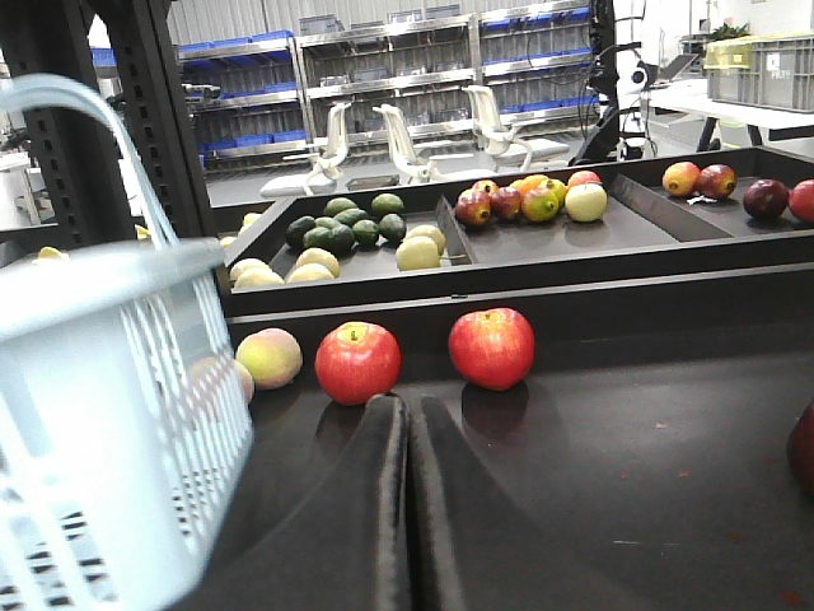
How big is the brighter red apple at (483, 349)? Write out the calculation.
Real span ≈ 9.3 cm
Edges: (449, 349), (533, 349)
Span in the image = 533 - 449 = 84 px
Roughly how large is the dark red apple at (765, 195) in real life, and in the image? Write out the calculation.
Real span ≈ 6.9 cm
Edges: (765, 180), (765, 218)
Span in the image = 218 - 180 = 38 px
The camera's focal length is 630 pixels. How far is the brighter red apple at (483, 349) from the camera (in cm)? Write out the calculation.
Depth = focal length × real span / span in the image = 630 × 9.3 / 84 = 69.8 cm
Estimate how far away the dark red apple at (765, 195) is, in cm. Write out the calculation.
Depth = focal length × real span / span in the image = 630 × 6.9 / 38 = 114.4 cm
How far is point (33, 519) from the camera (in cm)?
29.2
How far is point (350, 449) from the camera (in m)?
0.093
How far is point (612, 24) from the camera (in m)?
2.136
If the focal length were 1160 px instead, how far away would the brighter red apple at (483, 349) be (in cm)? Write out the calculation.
Depth = focal length × real span / span in the image = 1160 × 9.3 / 84 = 128.4 cm
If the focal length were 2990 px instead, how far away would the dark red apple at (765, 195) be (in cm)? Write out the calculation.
Depth = focal length × real span / span in the image = 2990 × 6.9 / 38 = 542.9 cm
